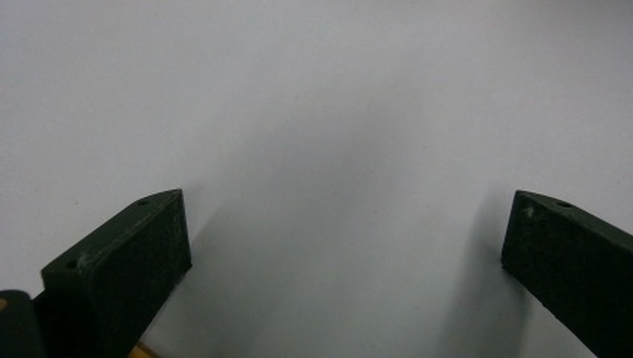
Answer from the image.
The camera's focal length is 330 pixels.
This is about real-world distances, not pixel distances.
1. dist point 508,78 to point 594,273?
They're about 85 millimetres apart.
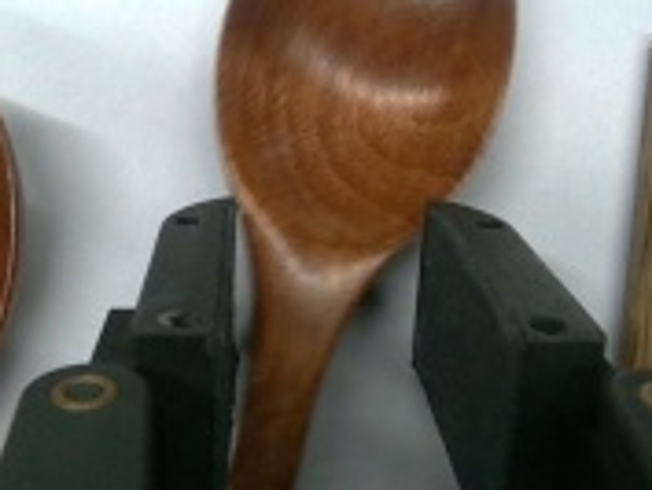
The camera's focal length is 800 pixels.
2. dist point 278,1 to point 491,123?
They're about 32 millimetres apart.
